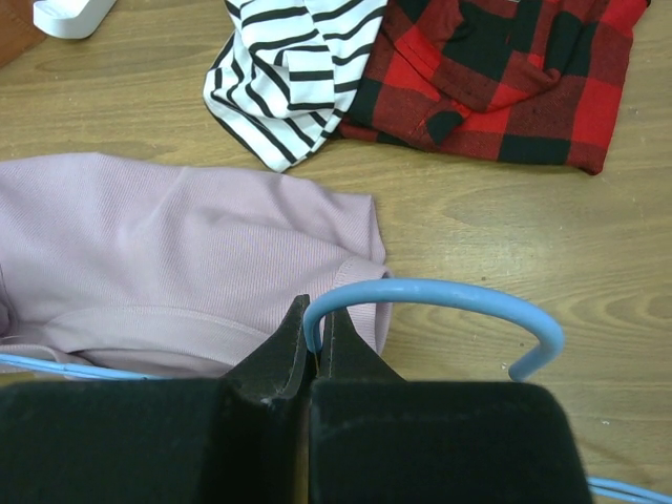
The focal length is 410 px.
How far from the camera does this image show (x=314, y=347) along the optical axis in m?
0.099

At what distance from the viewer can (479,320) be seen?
263 mm

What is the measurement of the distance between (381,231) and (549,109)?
12.8 centimetres

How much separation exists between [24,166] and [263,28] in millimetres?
185

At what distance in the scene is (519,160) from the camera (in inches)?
10.21

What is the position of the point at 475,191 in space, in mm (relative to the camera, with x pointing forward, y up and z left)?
(273, 42, -91)

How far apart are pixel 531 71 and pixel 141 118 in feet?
0.917

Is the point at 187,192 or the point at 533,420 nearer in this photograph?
the point at 533,420

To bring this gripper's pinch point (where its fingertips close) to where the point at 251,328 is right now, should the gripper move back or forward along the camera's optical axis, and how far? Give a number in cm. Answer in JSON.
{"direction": "forward", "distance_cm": 8.2}

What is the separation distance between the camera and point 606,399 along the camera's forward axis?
0.806ft

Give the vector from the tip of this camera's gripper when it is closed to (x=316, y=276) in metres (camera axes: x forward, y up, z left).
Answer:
(0.084, 0.007, 0.006)

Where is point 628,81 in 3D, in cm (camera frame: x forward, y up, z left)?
(26.8, 11.4, -19.1)

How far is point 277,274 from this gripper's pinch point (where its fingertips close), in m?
0.091

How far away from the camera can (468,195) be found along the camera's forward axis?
0.274 m

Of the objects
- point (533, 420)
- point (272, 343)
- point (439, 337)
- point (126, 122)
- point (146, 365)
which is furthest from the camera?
point (126, 122)

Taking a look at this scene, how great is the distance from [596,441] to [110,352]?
0.969 feet

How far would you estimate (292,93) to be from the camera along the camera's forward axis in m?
0.249

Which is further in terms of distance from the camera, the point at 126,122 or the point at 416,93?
the point at 126,122

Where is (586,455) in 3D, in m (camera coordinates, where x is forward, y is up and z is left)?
(0.244, -0.120, -0.148)

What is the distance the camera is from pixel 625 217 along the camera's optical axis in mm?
257

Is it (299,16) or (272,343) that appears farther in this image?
(299,16)

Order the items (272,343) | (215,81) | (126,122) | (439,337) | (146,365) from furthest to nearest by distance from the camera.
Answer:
(126,122) > (215,81) > (439,337) > (146,365) > (272,343)

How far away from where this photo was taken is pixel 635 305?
9.85 inches

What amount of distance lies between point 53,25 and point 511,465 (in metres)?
0.412

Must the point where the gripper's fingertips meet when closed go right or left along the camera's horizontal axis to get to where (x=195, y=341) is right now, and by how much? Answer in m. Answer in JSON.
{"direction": "left", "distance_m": 0.074}

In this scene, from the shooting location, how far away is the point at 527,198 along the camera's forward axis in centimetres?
26.8

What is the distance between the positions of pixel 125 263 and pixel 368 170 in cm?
16.7
